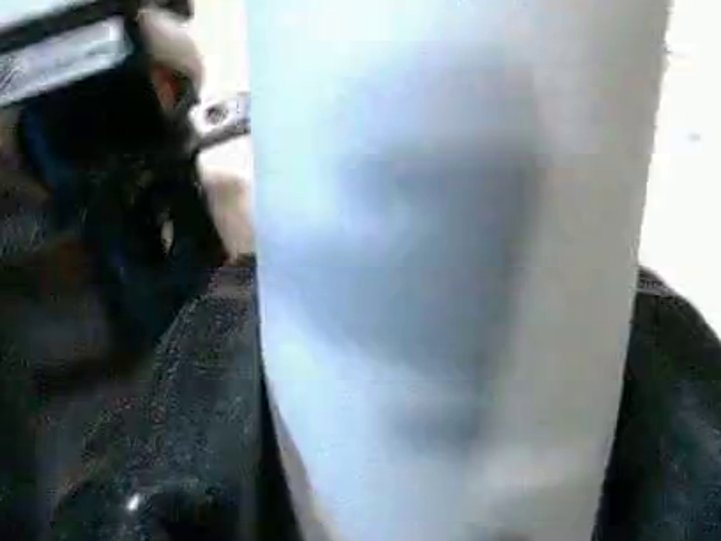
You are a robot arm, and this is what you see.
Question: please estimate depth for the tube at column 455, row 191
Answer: 5.7cm.

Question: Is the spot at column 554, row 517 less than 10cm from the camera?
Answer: Yes.

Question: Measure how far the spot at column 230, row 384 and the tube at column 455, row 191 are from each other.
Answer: 3.1cm.

